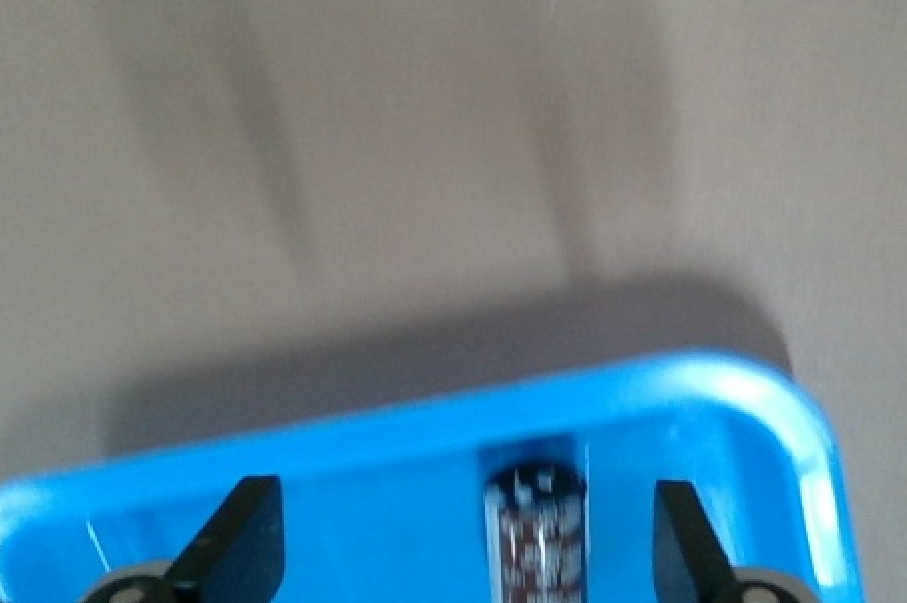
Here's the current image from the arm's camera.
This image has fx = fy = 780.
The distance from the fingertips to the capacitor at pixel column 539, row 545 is 0.058 m.
